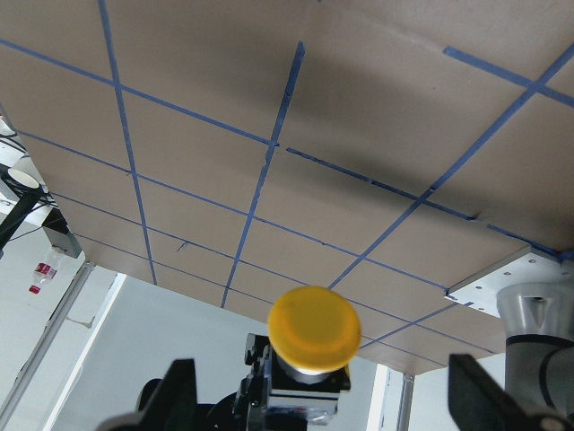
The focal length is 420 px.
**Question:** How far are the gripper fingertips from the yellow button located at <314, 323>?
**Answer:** It measures 21 mm.

